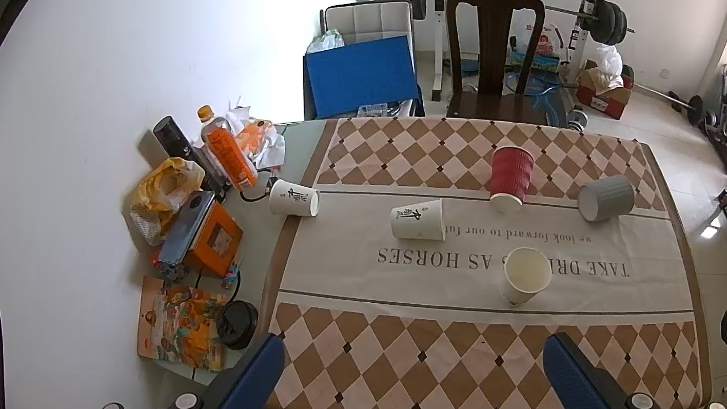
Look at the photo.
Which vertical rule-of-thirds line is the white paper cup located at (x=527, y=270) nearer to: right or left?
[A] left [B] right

[B]

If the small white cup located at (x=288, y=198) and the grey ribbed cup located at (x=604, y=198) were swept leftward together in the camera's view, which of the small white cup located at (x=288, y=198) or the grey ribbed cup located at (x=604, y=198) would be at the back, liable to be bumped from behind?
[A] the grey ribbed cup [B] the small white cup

[A]

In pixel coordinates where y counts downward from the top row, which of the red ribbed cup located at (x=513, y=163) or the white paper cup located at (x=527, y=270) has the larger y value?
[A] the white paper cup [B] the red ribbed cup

[A]

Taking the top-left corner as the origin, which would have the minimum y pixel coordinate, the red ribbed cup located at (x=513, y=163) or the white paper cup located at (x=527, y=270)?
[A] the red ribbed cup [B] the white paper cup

[A]

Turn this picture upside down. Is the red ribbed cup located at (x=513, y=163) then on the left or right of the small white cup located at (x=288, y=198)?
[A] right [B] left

[B]

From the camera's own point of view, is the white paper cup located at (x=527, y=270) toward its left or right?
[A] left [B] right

[B]

